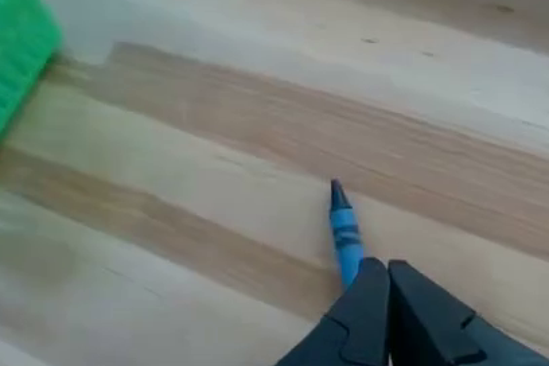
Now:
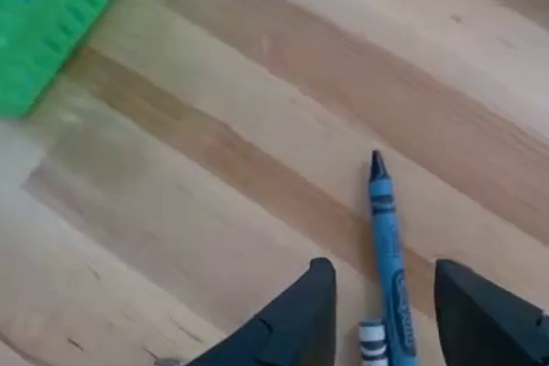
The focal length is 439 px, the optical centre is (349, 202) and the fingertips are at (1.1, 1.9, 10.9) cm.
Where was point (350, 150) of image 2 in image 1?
[295, 198]
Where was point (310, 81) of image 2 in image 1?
[237, 135]
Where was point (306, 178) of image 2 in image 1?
[252, 237]
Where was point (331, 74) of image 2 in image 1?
[258, 124]
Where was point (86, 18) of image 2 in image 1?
out of view
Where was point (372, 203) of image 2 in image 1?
[335, 238]
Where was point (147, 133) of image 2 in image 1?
[76, 223]
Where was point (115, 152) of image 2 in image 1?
[42, 249]
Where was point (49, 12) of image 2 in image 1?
out of view
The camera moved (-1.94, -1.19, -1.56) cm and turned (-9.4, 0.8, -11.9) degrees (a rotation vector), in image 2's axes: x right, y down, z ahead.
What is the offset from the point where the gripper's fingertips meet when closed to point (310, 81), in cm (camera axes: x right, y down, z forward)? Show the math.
In image 1: (237, 135)
Lens distortion: small
Without the rotation = (237, 135) rotated by (9.4, -0.8, 11.9) degrees = (250, 35)
Disparity in x = 250 - 310 = -60 px
Pixels from centre = 250 - 349 = -99 px
Depth = (focal length · move right - pixels from centre · move ahead) / disparity = (439 · (-1.94) - (-99) · (-1.56)) / (-60) = (-851.66 - 154.44) / (-60) = -1006.1 / (-60) = 16.8 cm
Right of the camera = (x - centre x) · depth / focal length = (310 - 349) · 16.8 / 439 = -1.5 cm
Down from the camera = (y - centre y) · depth / focal length = (81 - 202) · 16.8 / 439 = -4.6 cm
From the fingertips = (right, down, depth) - fingertips = (-1.5, -4.6, 16.8) - (1.1, 1.9, 10.9) = (-2.6, -6.5, 5.9) cm
Between the fingers? no
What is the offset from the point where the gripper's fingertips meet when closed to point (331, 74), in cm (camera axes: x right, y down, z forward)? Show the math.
In image 1: (258, 124)
Lens distortion: small
Without the rotation = (258, 124) rotated by (9.4, -0.8, 11.9) degrees = (274, 28)
Disparity in x = 274 - 331 = -57 px
Pixels from centre = 274 - 349 = -75 px
Depth = (focal length · move right - pixels from centre · move ahead) / disparity = (439 · (-1.94) - (-75) · (-1.56)) / (-57) = (-851.66 - 117) / (-57) = -968.66 / (-57) = 17.0 cm
Right of the camera = (x - centre x) · depth / focal length = (331 - 349) · 17.0 / 439 = -0.7 cm
Down from the camera = (y - centre y) · depth / focal length = (74 - 202) · 17.0 / 439 = -5.0 cm
From the fingertips = (right, down, depth) - fingertips = (-0.7, -5.0, 17.0) - (1.1, 1.9, 10.9) = (-1.8, -6.9, 6.1) cm
Between the fingers? no
